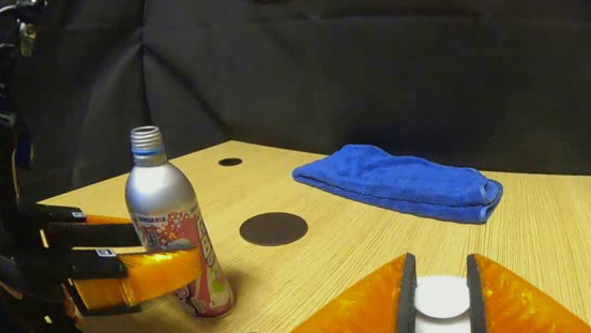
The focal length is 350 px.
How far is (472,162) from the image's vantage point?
0.58m

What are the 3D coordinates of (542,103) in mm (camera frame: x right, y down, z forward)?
(400, -110, 445)

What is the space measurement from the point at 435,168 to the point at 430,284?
1.648 feet

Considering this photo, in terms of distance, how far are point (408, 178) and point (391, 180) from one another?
0.03m

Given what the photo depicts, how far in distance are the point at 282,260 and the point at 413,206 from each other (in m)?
0.22

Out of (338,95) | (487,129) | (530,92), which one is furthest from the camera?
(338,95)

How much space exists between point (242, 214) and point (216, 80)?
0.52m

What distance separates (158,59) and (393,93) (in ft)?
2.34

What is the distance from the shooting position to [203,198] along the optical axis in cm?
61.6

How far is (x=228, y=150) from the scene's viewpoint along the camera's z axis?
91.6cm

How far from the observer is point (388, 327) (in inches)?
4.06

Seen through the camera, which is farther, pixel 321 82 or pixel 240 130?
pixel 240 130

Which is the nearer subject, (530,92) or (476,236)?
(476,236)

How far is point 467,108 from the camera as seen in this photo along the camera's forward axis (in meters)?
0.54

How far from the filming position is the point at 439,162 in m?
0.63

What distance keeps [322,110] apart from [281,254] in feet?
1.36

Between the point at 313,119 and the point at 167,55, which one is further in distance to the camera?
the point at 167,55

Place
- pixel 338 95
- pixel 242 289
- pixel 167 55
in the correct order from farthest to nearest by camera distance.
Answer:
pixel 167 55, pixel 338 95, pixel 242 289

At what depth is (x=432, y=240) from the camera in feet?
1.34

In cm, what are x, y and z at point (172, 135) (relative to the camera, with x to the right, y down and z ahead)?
(-38.5, -8.6, 100.6)

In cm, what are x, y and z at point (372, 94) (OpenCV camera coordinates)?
(14.8, -15.9, 64.4)

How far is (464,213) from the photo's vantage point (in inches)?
16.89

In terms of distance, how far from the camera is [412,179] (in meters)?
0.55
